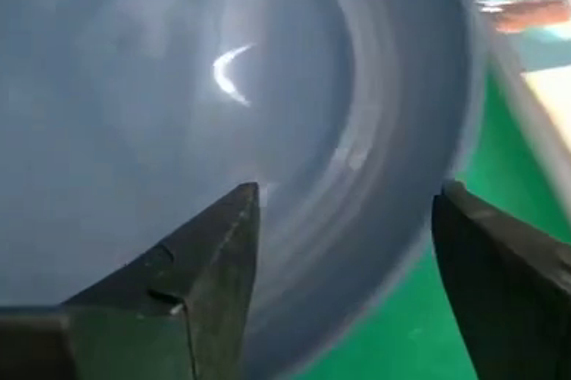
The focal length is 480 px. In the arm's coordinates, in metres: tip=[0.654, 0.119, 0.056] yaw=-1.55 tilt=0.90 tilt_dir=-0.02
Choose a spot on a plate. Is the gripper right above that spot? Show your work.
Plate: at (146, 35)
Where the gripper would land: (346, 241)
Error right in the image ≈ -0.063 m
Error up in the image ≈ 0.063 m
Image right, in the arm's axes = (cos(yaw), sin(yaw)) = (cos(-1.55), sin(-1.55)) = (0.021, -1.000)
Image up, in the arm's axes = (-sin(yaw), cos(yaw)) = (1.000, 0.021)
Move = error right * image right + error up * image up = -0.063 * (0.021, -1.000) + 0.063 * (1.000, 0.021) = (0.062, 0.064) m
New position = tip + move = (0.654, 0.119) + (0.062, 0.064) = (0.716, 0.183) m
Length of the move = sqrt(0.062^2 + 0.064^2) = 0.089 m
Lined up (within 0.02 m)? 0.089 >= 0.02, so no
